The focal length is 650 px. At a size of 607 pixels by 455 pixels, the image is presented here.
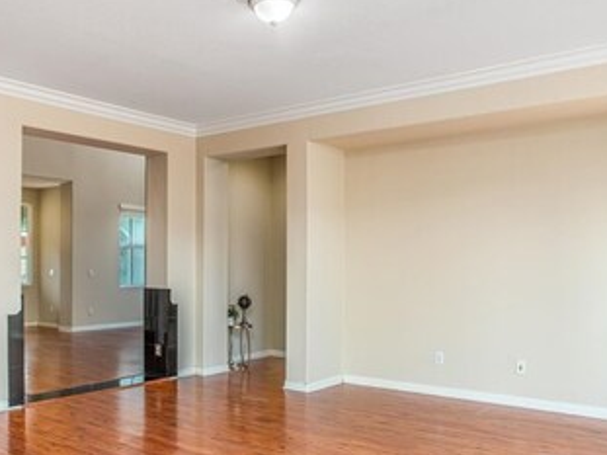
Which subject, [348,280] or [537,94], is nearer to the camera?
[537,94]

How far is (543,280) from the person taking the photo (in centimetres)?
579

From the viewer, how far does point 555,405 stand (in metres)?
5.67

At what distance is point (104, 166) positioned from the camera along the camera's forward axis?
35.8 feet

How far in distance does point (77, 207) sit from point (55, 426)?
21.4ft

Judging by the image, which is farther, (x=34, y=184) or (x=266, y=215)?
(x=34, y=184)

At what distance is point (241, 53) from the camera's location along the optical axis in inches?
184

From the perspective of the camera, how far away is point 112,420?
4.77 m

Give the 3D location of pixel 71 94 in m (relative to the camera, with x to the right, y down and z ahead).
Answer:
(-2.04, -1.17, 5.53)

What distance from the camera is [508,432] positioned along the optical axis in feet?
16.1

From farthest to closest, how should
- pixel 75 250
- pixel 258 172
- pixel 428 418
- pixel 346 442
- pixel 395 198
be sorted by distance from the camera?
pixel 75 250 > pixel 258 172 > pixel 395 198 > pixel 428 418 > pixel 346 442

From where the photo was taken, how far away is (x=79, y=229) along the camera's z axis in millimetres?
10461

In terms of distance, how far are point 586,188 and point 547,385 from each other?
64.6 inches

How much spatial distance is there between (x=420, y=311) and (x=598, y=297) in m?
1.47

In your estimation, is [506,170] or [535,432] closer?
[535,432]

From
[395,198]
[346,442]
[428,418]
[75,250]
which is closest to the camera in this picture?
[346,442]

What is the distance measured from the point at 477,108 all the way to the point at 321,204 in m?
1.72

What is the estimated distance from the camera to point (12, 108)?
514 centimetres

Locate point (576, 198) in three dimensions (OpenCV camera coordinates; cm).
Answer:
(215, -21, 568)

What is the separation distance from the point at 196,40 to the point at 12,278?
97.5 inches

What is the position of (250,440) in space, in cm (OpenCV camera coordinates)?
(-37, 149, 441)

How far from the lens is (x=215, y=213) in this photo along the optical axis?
7.09 meters

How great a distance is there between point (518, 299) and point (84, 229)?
7.25 meters
